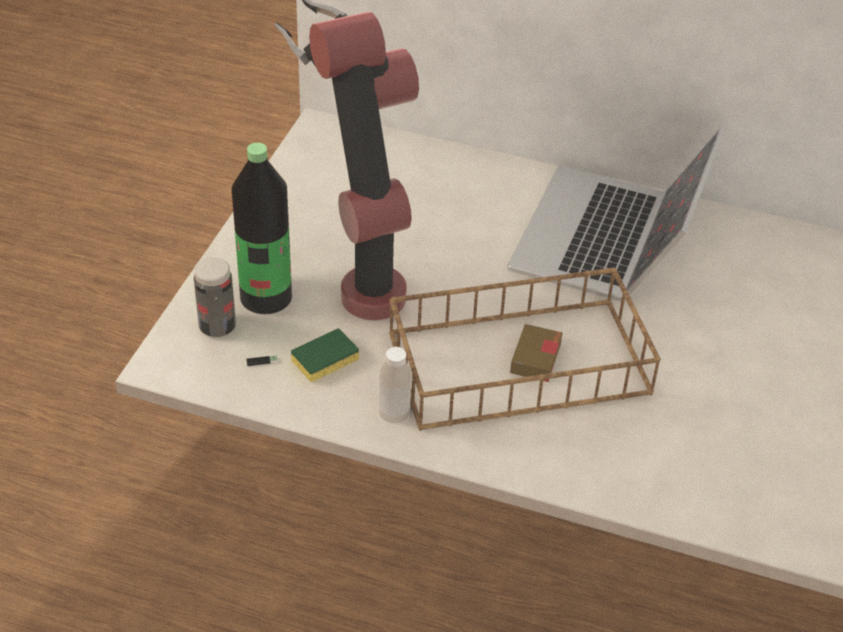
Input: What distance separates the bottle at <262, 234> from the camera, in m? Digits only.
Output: 2.19
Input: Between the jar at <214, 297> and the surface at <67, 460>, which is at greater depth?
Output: surface at <67, 460>
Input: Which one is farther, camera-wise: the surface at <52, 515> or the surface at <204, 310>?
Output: surface at <52, 515>
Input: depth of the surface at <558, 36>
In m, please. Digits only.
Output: 2.44
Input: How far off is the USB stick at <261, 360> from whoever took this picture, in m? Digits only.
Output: 2.22
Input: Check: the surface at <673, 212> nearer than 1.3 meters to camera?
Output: No
